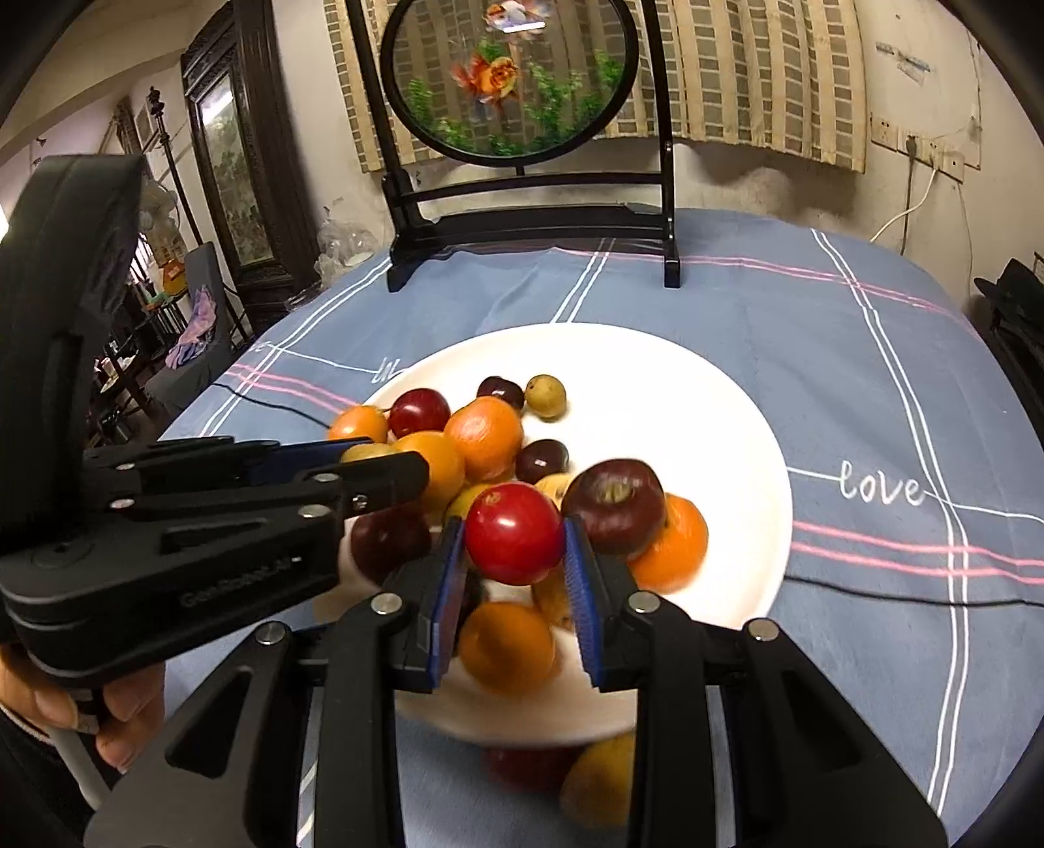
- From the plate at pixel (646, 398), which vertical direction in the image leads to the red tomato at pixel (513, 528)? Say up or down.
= down
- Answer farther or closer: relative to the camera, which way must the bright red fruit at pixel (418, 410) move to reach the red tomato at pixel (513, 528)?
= closer
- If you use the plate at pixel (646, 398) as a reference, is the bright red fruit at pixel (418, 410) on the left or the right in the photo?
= left
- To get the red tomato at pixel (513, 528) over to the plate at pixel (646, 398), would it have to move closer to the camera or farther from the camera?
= farther
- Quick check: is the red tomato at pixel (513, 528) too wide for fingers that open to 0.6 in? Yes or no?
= Yes
